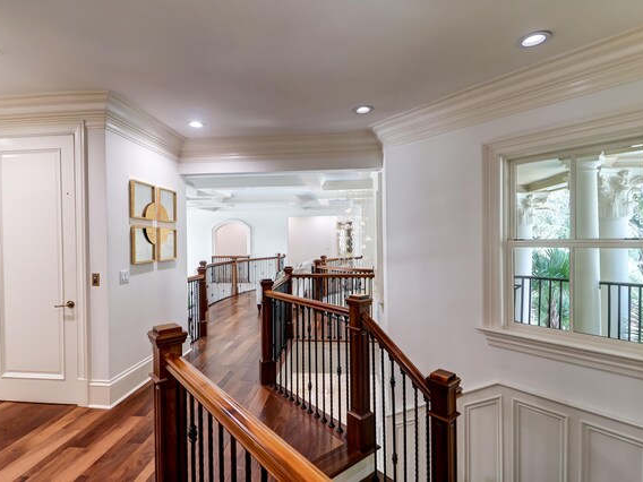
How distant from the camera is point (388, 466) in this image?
3360 mm

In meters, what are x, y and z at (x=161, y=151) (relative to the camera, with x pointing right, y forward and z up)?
(-1.70, 3.41, 0.95)

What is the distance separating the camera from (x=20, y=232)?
8.58 ft

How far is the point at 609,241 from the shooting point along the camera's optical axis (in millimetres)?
2239

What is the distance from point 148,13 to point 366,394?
2622 mm

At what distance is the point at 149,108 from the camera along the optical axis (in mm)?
2833

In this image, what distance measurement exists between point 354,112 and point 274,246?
26.3ft

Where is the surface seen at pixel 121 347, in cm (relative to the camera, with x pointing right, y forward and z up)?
(-172, 276, -92)

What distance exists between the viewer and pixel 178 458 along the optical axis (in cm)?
135

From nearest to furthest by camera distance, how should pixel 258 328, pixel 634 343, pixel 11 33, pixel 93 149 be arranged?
pixel 11 33, pixel 634 343, pixel 93 149, pixel 258 328

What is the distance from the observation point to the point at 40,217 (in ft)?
8.55

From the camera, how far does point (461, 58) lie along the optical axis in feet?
7.16

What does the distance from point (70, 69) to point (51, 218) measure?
3.91 ft

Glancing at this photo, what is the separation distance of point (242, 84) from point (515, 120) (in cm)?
210

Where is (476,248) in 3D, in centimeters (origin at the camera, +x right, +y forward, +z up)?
(127, 275, -6)

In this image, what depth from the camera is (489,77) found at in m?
2.43

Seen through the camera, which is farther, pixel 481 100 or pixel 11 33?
pixel 481 100

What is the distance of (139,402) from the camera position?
271 cm

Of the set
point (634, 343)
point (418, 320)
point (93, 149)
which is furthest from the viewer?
point (418, 320)

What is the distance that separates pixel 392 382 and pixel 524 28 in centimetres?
225

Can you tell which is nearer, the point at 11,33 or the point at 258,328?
the point at 11,33

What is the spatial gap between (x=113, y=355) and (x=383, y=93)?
3.09m
